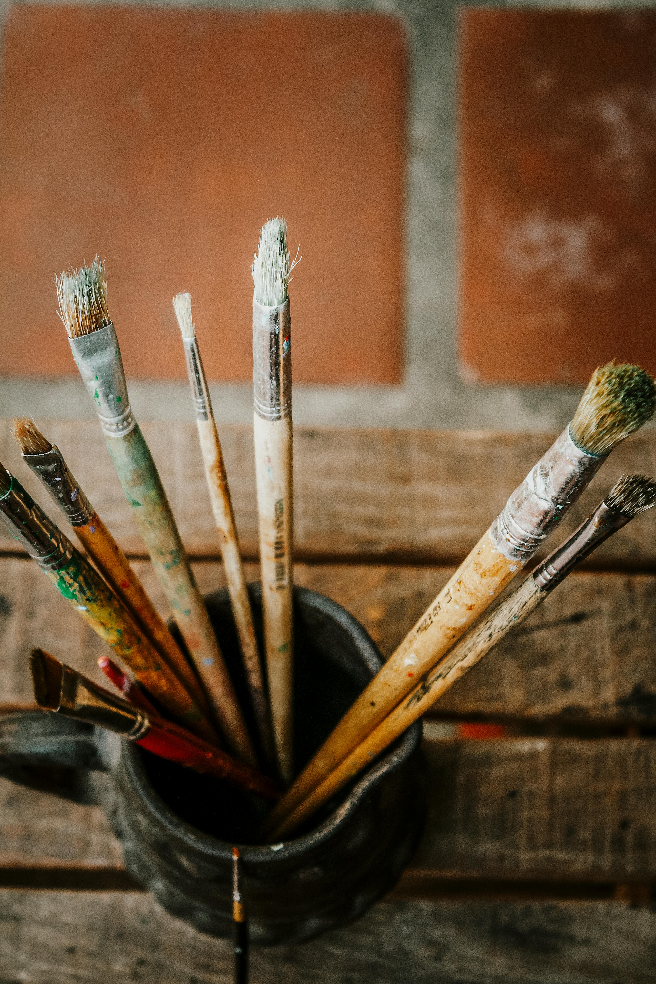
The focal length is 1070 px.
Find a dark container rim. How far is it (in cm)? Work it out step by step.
Location: (336, 815)
Endpoints: (192, 847), (381, 664)
Size in the image = √((381 - 192)² + (847 - 664)²) = 263 px
Physical size ≈ 9.7 cm
Distance from the camera = focal length · physical size / size in the image = 1070 · 9.7 / 263 = 39.5 cm
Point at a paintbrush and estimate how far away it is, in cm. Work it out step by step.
Location: (276, 470)
Endpoints: (269, 222), (284, 777)
Size in the image = √((284 - 269)² + (777 - 222)²) = 555 px
Physical size ≈ 19.7 cm
Distance from the camera = focal length · physical size / size in the image = 1070 · 19.7 / 555 = 38.0 cm
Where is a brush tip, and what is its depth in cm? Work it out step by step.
Location: (272, 264)
Endpoints: (270, 306), (276, 217)
Size in the image = √((276 - 270)² + (306 - 217)²) = 89 px
Physical size ≈ 2.9 cm
Distance from the camera = focal length · physical size / size in the image = 1070 · 2.9 / 89 = 34.9 cm
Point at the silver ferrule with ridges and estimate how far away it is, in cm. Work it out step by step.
Location: (543, 499)
Endpoints: (502, 553), (579, 449)
Size in the image = √((579 - 502)² + (553 - 449)²) = 129 px
Physical size ≈ 4.2 cm
Distance from the camera = focal length · physical size / size in the image = 1070 · 4.2 / 129 = 34.8 cm
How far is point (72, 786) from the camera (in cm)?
49.7
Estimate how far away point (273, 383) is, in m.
0.363
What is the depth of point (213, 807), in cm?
47.4
